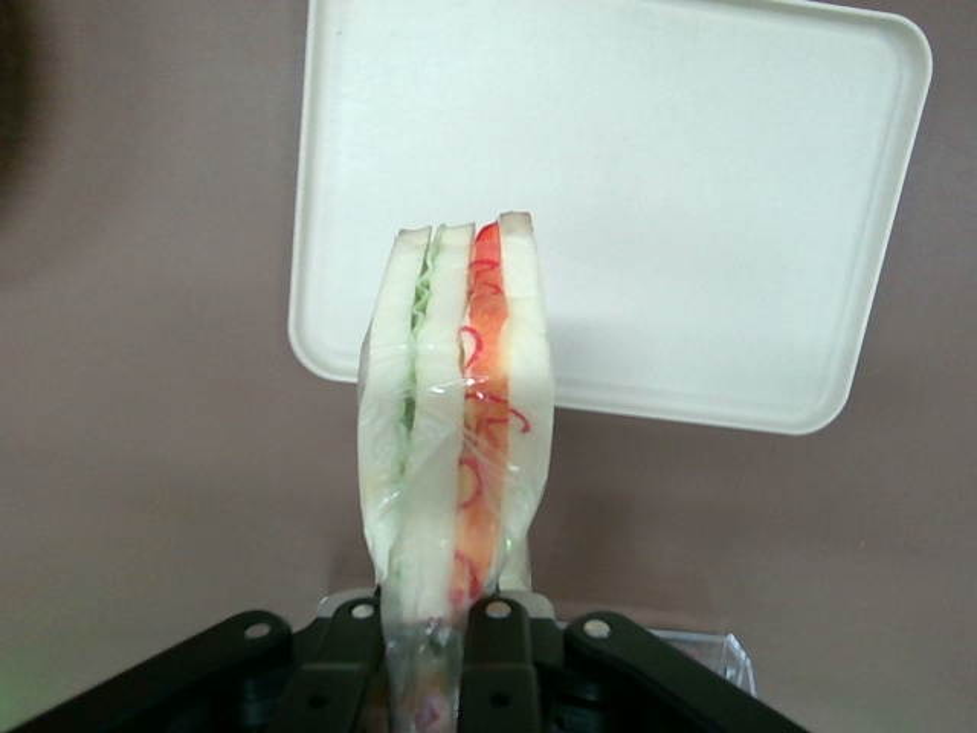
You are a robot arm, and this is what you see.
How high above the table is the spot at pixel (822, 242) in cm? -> 0.0 cm.
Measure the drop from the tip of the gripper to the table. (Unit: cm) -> 24.4 cm.
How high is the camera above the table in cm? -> 39.4 cm.
